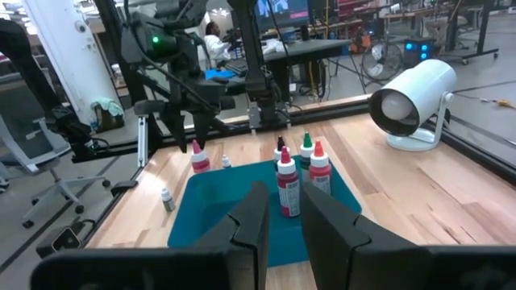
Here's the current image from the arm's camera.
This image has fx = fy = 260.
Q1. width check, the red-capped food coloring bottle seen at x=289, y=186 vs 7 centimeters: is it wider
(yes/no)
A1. no

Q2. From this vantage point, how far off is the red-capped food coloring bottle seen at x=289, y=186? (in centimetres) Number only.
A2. 40.6

